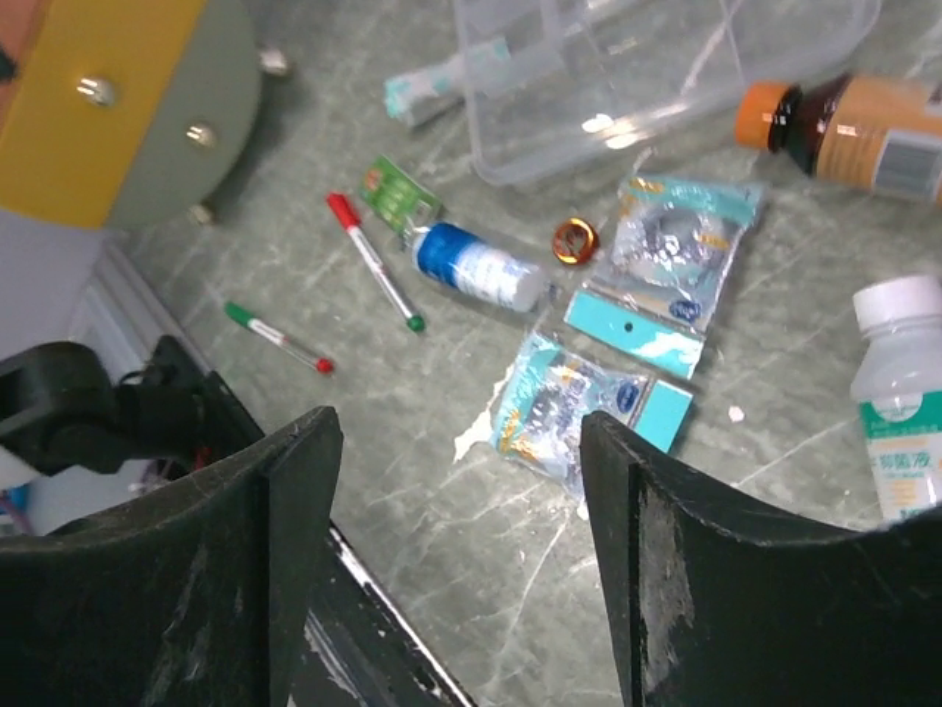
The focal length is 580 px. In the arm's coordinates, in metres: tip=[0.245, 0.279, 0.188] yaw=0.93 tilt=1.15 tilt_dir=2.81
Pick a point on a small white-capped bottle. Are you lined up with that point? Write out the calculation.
Small white-capped bottle: pixel (898, 383)
Going straight down, the gripper lands at: (665, 430)
Error right in the image ≈ 0.096 m
Error up in the image ≈ 0.015 m
Image right, in the arm's axes = (cos(yaw), sin(yaw)) = (cos(0.93), sin(0.93)) = (0.598, 0.802)
Image up, in the arm's axes = (-sin(yaw), cos(yaw)) = (-0.802, 0.598)
Move = error right × image right + error up × image up = 0.096 × (0.598, 0.802) + 0.015 × (-0.802, 0.598) = (0.045, 0.086) m
New position = tip + move = (0.245, 0.279) + (0.045, 0.086) = (0.290, 0.365) m
Length of the move = √(0.045² + 0.086²) = 0.097 m
Lined up (within 0.02 m)? 0.097 ≥ 0.02, so no
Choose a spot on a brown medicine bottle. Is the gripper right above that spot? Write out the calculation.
Brown medicine bottle: pixel (858, 131)
Going straight down, the gripper lands at: (665, 430)
Error right in the image ≈ 0.093 m
Error up in the image ≈ 0.113 m
Image right, in the arm's axes = (cos(yaw), sin(yaw)) = (cos(0.93), sin(0.93)) = (0.598, 0.802)
Image up, in the arm's axes = (-sin(yaw), cos(yaw)) = (-0.802, 0.598)
Move = error right × image right + error up × image up = 0.093 × (0.598, 0.802) + 0.113 × (-0.802, 0.598) = (-0.035, 0.142) m
New position = tip + move = (0.245, 0.279) + (-0.035, 0.142) = (0.210, 0.421) m
Length of the move = √((-0.035)² + 0.142²) = 0.146 m
Lined up (within 0.02 m)? 0.146 ≥ 0.02, so no
